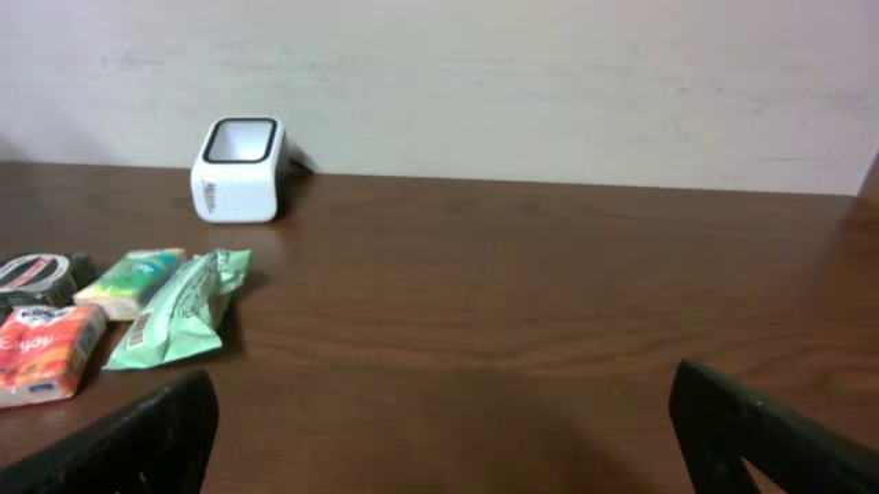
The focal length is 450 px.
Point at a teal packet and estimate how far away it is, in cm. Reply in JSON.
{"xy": [172, 331], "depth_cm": 29.8}
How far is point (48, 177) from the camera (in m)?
0.585
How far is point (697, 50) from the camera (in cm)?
52.2
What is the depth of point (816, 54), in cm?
52.0
